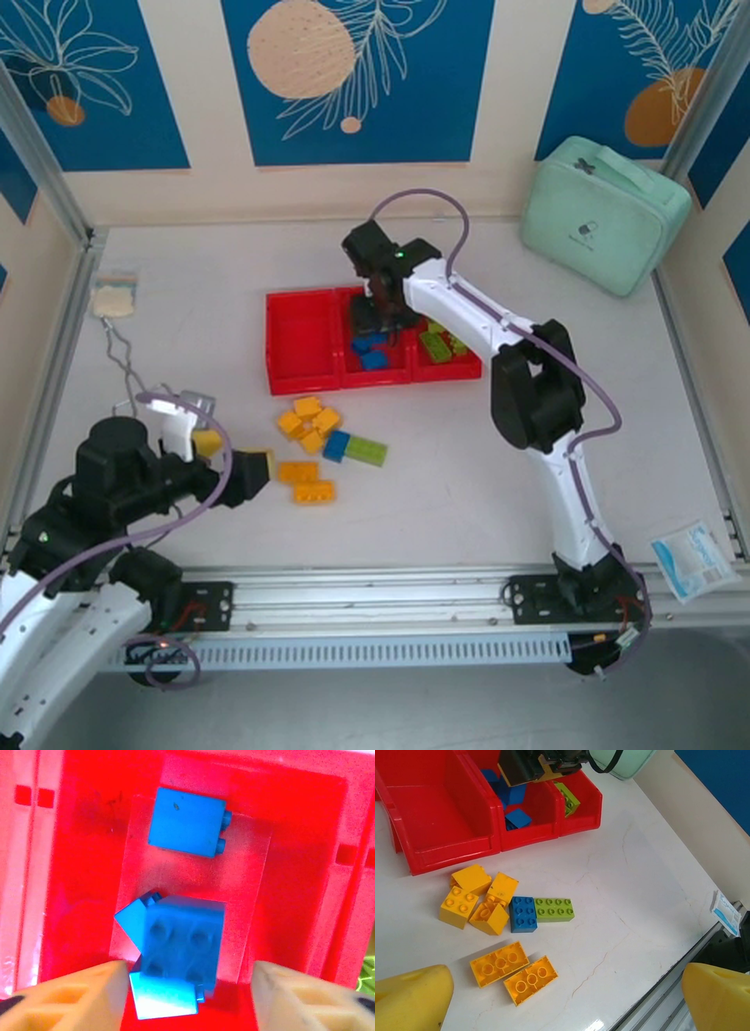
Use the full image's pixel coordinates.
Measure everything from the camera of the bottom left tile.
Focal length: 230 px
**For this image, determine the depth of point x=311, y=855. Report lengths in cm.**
10.0cm, roughly.

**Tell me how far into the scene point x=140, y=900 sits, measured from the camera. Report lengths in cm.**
It's 14.1cm away.

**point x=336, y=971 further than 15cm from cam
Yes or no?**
No

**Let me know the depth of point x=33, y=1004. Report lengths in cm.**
I'd say 6.0cm.

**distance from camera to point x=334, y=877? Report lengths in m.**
Roughly 0.085m from the viewpoint.

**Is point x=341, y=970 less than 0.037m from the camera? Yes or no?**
No

